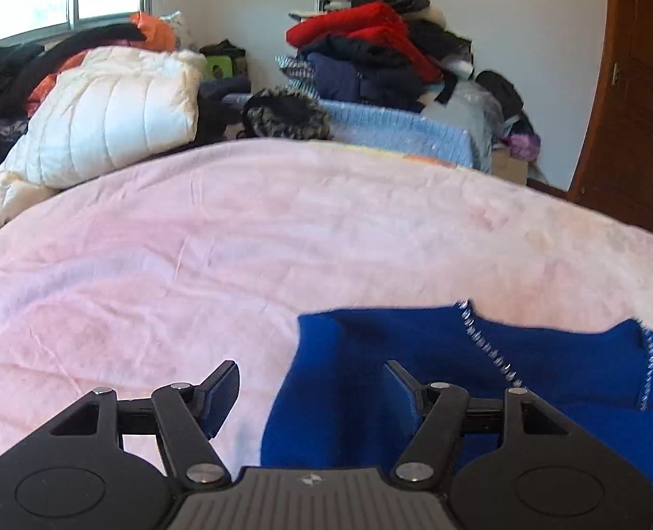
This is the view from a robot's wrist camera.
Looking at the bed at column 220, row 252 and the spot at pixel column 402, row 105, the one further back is the spot at pixel column 402, row 105.
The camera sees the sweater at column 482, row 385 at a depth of 0.186 m.
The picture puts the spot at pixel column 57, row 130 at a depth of 0.379 m.
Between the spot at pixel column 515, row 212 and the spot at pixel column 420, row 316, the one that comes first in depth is the spot at pixel column 420, row 316.
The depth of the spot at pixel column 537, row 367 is 0.199 m.
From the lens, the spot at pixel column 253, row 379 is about 0.192 m away.
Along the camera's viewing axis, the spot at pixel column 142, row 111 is 0.405 m out.
